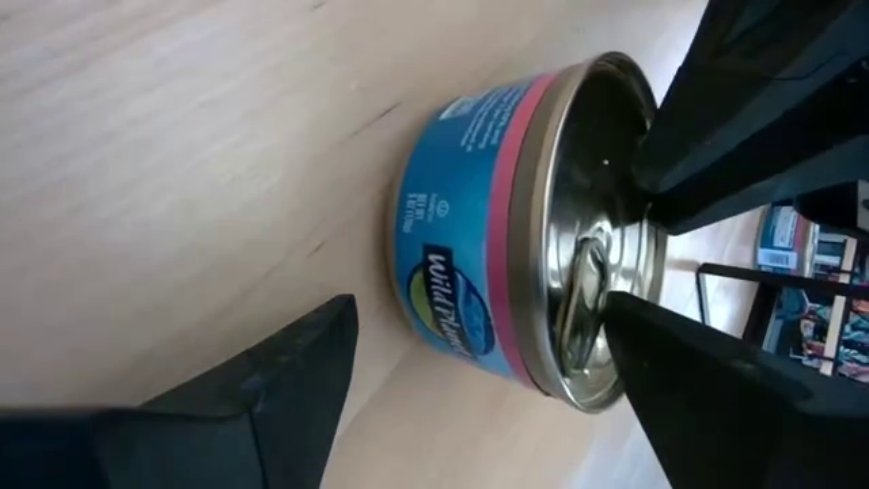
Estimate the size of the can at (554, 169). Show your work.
Actual size ≈ 7.6 cm
Endpoints: (478, 365), (600, 55)
Apparent size = √((600 - 478)² + (365 - 55)²) = 333 px
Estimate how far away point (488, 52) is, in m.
0.136
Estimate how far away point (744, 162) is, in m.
0.128
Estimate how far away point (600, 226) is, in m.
0.107
